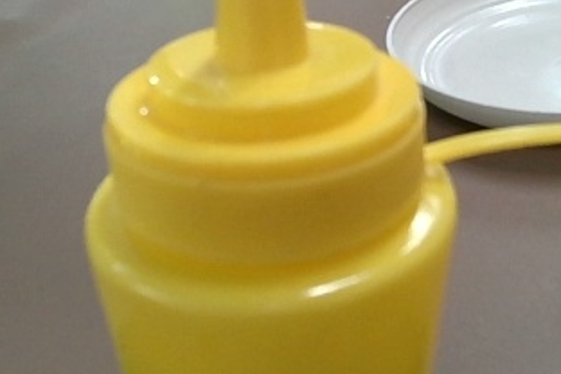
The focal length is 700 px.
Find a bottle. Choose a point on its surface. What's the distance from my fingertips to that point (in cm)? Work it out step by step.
Where the fingertips would meet: at (309, 369), depth ≈ 16.4 cm
Bottle: at (272, 213), depth ≈ 7.2 cm
Ahead = object depth - fingertip depth = 7.2 - 16.4 = -9.2 cm
Right of the fingertips ≈ 0.2 cm
Down from the fingertips ≈ -5.0 cm
Distance = sqrt(ahead^2 + right^2 + down^2) = sqrt((-9.2)^2 + 0.2^2 + (-5.0)^2) = 10.5 cm
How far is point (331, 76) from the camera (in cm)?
7.9
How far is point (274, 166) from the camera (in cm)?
7.2
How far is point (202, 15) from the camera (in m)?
0.533
